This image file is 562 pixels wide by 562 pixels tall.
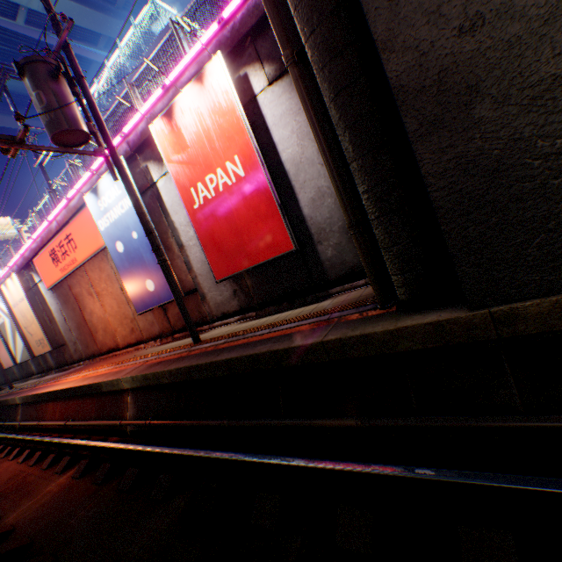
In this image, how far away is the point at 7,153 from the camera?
550 cm

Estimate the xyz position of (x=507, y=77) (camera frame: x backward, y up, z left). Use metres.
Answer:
(-2.43, 1.76, -1.97)

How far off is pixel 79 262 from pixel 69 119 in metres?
7.53

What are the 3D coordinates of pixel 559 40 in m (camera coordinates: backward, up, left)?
(-2.24, 1.91, -2.22)

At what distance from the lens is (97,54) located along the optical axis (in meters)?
34.7

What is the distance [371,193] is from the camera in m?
3.61

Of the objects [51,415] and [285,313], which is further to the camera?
[51,415]

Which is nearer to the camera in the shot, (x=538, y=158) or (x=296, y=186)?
(x=538, y=158)

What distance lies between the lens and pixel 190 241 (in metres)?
8.63

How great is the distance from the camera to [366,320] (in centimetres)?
409

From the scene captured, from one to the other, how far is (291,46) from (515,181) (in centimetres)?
336

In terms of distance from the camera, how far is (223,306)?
8680 millimetres

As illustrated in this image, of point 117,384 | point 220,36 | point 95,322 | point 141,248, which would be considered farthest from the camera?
point 95,322

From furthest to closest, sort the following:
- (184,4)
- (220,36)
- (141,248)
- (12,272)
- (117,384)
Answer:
(184,4), (12,272), (141,248), (117,384), (220,36)

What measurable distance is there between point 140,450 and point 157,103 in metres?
8.85

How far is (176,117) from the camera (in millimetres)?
6781

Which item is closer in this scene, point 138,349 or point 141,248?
point 141,248

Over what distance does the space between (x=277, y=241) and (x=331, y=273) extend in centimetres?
149

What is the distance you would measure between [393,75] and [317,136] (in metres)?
1.36

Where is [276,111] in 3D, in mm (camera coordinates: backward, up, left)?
(-6238, 3753, 107)

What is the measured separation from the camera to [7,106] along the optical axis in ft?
115

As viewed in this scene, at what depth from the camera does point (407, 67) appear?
9.01ft

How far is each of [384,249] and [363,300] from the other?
150 cm
